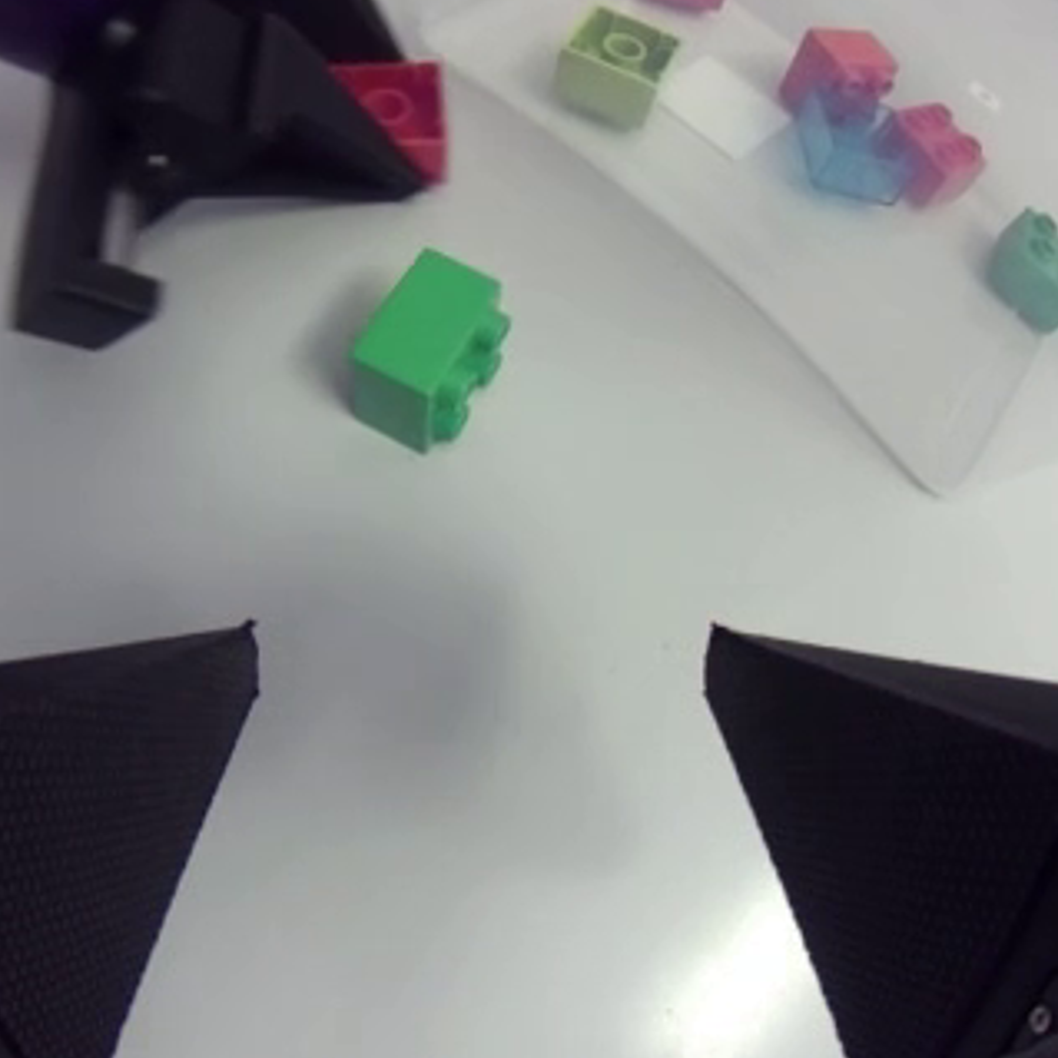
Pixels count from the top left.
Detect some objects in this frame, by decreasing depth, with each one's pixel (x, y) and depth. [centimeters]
green toy brick: [611, 71]; 19.9 cm
red toy brick: [406, 101]; 18.9 cm
teal toy brick: [419, 363]; 14.8 cm

